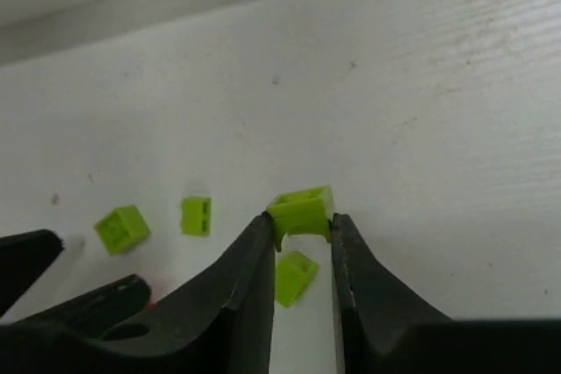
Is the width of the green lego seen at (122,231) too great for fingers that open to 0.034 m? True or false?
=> False.
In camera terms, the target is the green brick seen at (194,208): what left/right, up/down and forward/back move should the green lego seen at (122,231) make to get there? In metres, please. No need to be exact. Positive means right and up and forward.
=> 0.03, 0.01, -0.01
